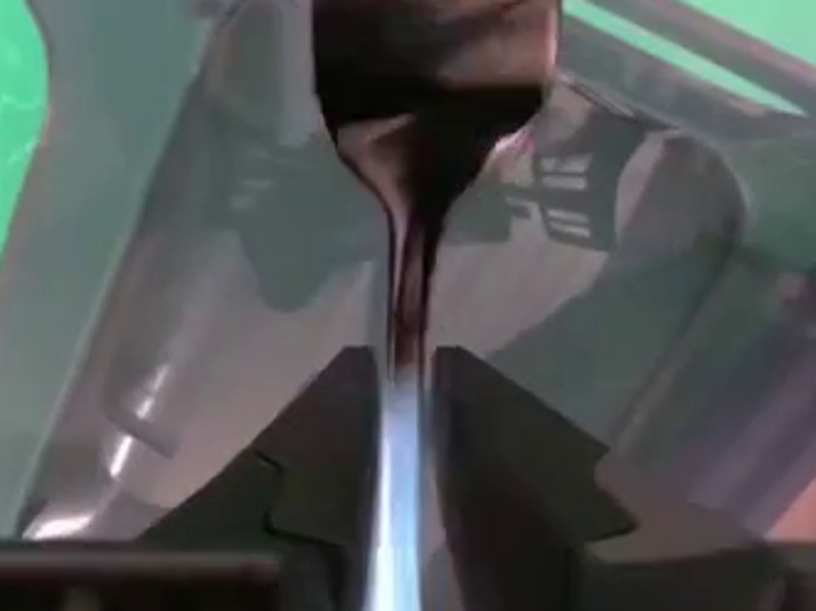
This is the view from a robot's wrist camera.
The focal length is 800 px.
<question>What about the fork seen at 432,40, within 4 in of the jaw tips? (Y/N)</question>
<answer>Y.</answer>
